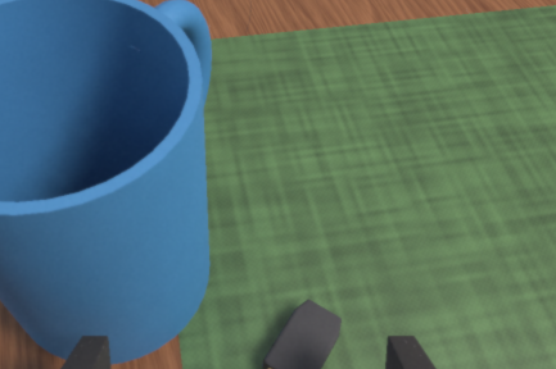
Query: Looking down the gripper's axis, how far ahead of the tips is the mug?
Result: 5.3 cm
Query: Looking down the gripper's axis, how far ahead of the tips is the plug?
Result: 2.5 cm
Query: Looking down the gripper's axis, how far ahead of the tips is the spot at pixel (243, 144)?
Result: 10.7 cm
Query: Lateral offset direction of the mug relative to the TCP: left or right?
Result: left
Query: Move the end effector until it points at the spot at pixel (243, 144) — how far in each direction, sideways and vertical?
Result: left: 0.2 cm, up: 3.7 cm
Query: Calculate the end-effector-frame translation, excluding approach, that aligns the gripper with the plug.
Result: right: 1.6 cm, down: 1.8 cm
